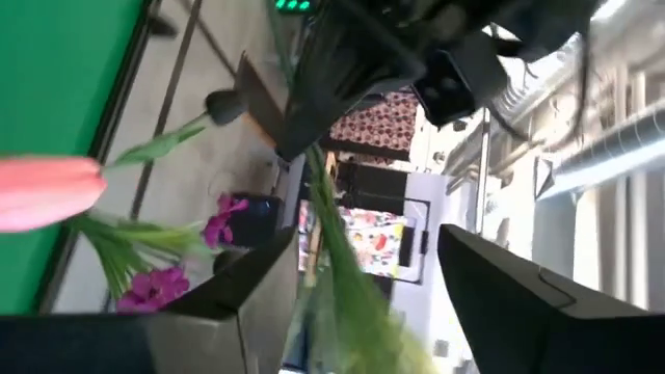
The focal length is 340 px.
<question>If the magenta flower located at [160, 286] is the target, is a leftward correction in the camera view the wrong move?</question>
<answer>no</answer>
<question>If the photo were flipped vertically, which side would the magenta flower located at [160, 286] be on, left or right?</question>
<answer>left</answer>
